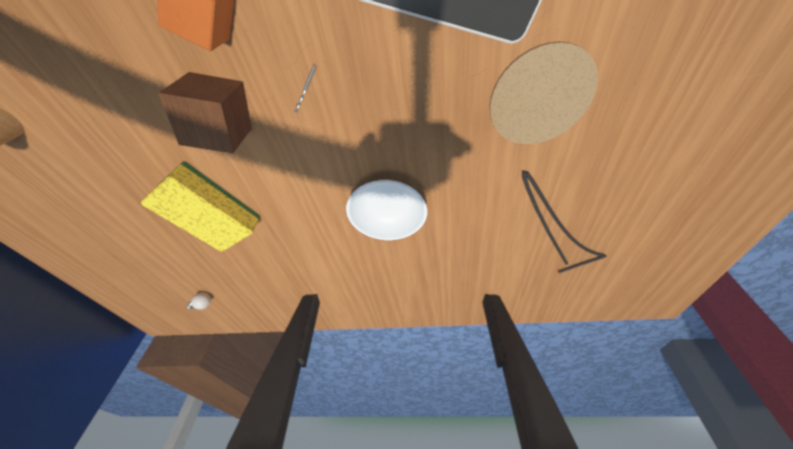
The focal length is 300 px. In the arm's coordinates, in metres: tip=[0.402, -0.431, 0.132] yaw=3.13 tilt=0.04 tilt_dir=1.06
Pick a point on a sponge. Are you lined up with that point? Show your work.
Sponge: pixel (201, 208)
Where the gripper would land: (405, 88)
Gap right in the picture ≈ -0.234 m
Gap up in the picture ≈ -0.123 m
Picture right, in the arm's axes = (cos(yaw), sin(yaw)) = (cos(3.13), sin(3.13)) = (-1.000, 0.012)
Picture up, in the arm's axes = (-sin(yaw), cos(yaw)) = (-0.012, -1.000)
Move = gap right × picture right + gap up × picture up = -0.234 × (-1.000, 0.012) + (-0.123) × (-0.012, -1.000) = (0.235, 0.120) m
Goal = tip + move = (0.402, -0.431) + (0.235, 0.120) = (0.637, -0.311) m
Distance to move = √(0.235² + 0.120²) = 0.264 m
Lined up (within 0.02 m)? 0.264 ≥ 0.02, so no
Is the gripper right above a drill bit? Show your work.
Drill bit: pixel (306, 86)
Where the gripper would land: (405, 88)
Gap right in the picture ≈ -0.090 m
Gap up in the picture ≈ 0.003 m
Picture right, in the arm's axes = (cos(yaw), sin(yaw)) = (cos(3.13), sin(3.13)) = (-1.000, 0.012)
Picture up, in the arm's axes = (-sin(yaw), cos(yaw)) = (-0.012, -1.000)
Move = gap right × picture right + gap up × picture up = -0.090 × (-1.000, 0.012) + 0.003 × (-0.012, -1.000) = (0.090, -0.004) m
Goal = tip + move = (0.402, -0.431) + (0.090, -0.004) = (0.492, -0.435) m
Distance to move = √(0.090² + (-0.004)²) = 0.090 m
Lined up (within 0.02 m)? 0.090 ≥ 0.02, so no
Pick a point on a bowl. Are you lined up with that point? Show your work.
Bowl: pixel (386, 210)
Where the gripper would land: (405, 88)
Gap right in the picture ≈ -0.021 m
Gap up in the picture ≈ -0.148 m
Picture right, in the arm's axes = (cos(yaw), sin(yaw)) = (cos(3.13), sin(3.13)) = (-1.000, 0.012)
Picture up, in the arm's axes = (-sin(yaw), cos(yaw)) = (-0.012, -1.000)
Move = gap right × picture right + gap up × picture up = -0.021 × (-1.000, 0.012) + (-0.148) × (-0.012, -1.000) = (0.023, 0.148) m
Goal = tip + move = (0.402, -0.431) + (0.023, 0.148) = (0.425, -0.283) m
Distance to move = √(0.023² + 0.148²) = 0.150 m
Lined up (within 0.02 m)? 0.150 ≥ 0.02, so no
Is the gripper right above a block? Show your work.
Block: pixel (207, 111)
Where the gripper would land: (405, 88)
Gap right in the picture ≈ -0.163 m
Gap up in the picture ≈ -0.001 m
Picture right, in the arm's axes = (cos(yaw), sin(yaw)) = (cos(3.13), sin(3.13)) = (-1.000, 0.012)
Picture up, in the arm's axes = (-sin(yaw), cos(yaw)) = (-0.012, -1.000)
Move = gap right × picture right + gap up × picture up = -0.163 × (-1.000, 0.012) + (-0.001) × (-0.012, -1.000) = (0.163, -0.001) m
Goal = tip + move = (0.402, -0.431) + (0.163, -0.001) = (0.565, -0.432) m
Distance to move = √(0.163² + (-0.001)²) = 0.163 m
Lined up (within 0.02 m)? 0.163 ≥ 0.02, so no
